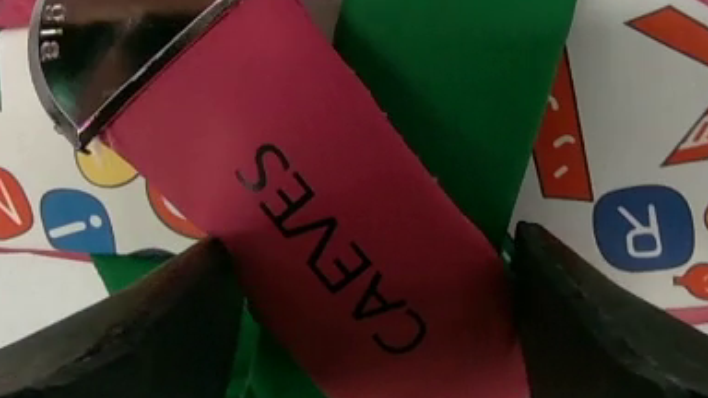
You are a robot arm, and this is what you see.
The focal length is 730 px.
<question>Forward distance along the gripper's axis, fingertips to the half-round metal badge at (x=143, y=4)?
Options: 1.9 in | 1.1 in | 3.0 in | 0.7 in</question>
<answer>0.7 in</answer>
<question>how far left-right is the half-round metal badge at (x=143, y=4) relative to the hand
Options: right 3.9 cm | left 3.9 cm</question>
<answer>left 3.9 cm</answer>
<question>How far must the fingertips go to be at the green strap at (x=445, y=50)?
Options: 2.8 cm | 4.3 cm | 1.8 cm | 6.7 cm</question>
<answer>4.3 cm</answer>
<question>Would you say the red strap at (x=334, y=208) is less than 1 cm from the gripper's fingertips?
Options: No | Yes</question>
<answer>No</answer>
